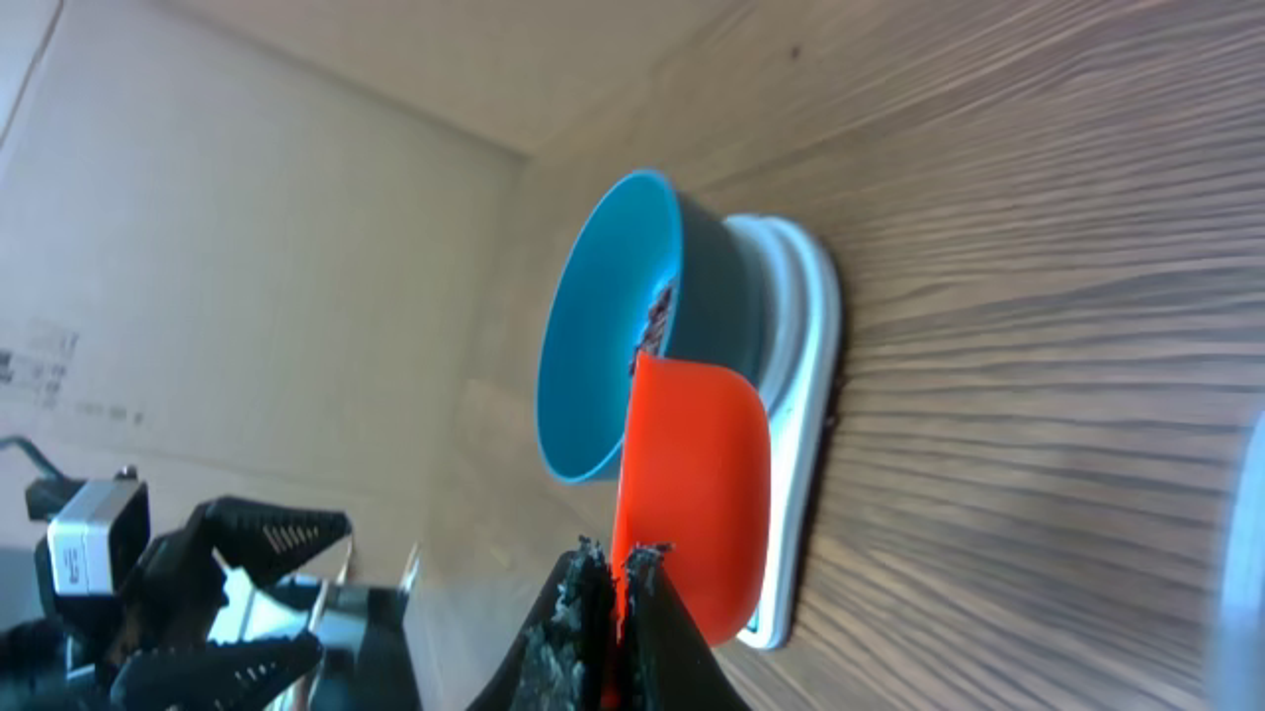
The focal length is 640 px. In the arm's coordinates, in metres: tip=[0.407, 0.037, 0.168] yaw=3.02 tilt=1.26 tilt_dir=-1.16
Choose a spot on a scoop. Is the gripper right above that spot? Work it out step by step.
Scoop: pixel (690, 492)
Spot straight below the gripper: (1185, 656)
Gap right in the image: about -0.009 m
Gap up in the image: about 0.020 m
Image right, in the arm's axes = (cos(yaw), sin(yaw)) = (cos(3.02), sin(3.02)) = (-0.993, 0.121)
Image up, in the arm's axes = (-sin(yaw), cos(yaw)) = (-0.121, -0.993)
Move = gap right * image right + gap up * image up = -0.009 * (-0.993, 0.121) + 0.020 * (-0.121, -0.993) = (0.007, -0.021) m
Goal = tip + move = (0.407, 0.037) + (0.007, -0.021) = (0.414, 0.016) m
Distance to move = sqrt(0.007^2 + (-0.021)^2) = 0.022 m
Lined up (within 0.02 m)? 0.022 >= 0.02, so no
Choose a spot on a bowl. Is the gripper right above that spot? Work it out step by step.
Bowl: pixel (591, 338)
Spot straight below the gripper: (1185, 656)
Gap right in the image: about -0.231 m
Gap up in the image: about 0.202 m
Image right, in the arm's axes = (cos(yaw), sin(yaw)) = (cos(3.02), sin(3.02)) = (-0.993, 0.121)
Image up, in the arm's axes = (-sin(yaw), cos(yaw)) = (-0.121, -0.993)
Move = gap right * image right + gap up * image up = -0.231 * (-0.993, 0.121) + 0.202 * (-0.121, -0.993) = (0.205, -0.229) m
Goal = tip + move = (0.407, 0.037) + (0.205, -0.229) = (0.612, -0.192) m
Distance to move = sqrt(0.205^2 + (-0.229)^2) = 0.307 m
Lined up (within 0.02 m)? 0.307 >= 0.02, so no
